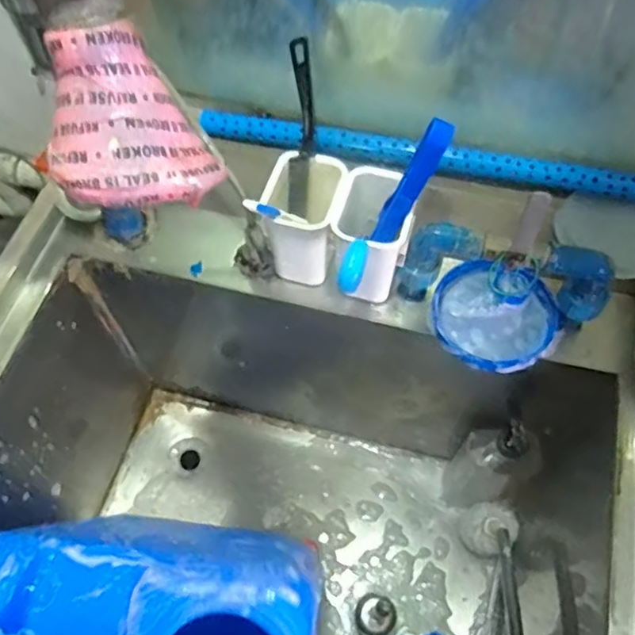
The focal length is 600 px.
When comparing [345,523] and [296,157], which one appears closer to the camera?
[296,157]

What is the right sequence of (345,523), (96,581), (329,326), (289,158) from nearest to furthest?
(96,581), (289,158), (345,523), (329,326)

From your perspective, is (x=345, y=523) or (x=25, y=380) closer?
(x=25, y=380)

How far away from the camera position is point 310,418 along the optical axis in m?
0.99

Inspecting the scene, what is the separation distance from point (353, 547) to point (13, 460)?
1.597 feet

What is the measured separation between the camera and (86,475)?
91.1 centimetres

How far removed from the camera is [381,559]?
0.88 meters

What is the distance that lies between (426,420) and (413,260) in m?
0.41

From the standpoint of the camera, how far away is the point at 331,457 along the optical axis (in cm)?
95.6

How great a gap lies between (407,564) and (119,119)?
0.81 meters

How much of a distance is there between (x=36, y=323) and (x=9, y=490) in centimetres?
19.2

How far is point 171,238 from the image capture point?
2.355 ft

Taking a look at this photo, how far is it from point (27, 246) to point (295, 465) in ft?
1.67

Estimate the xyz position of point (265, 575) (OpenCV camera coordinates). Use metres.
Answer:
(-0.045, 0.220, 0.503)

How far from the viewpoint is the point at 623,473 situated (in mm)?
552

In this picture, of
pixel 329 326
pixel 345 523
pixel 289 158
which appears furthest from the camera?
pixel 329 326

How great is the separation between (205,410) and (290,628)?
1.840 ft

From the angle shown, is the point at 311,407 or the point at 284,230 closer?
the point at 284,230

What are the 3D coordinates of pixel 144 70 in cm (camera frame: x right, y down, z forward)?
(-6.1, -8.7, 21.8)

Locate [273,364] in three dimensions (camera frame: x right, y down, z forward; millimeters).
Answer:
(-74, 80, 1025)

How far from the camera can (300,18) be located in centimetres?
57.5

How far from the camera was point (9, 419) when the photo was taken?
647 millimetres

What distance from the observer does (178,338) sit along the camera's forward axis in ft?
3.49
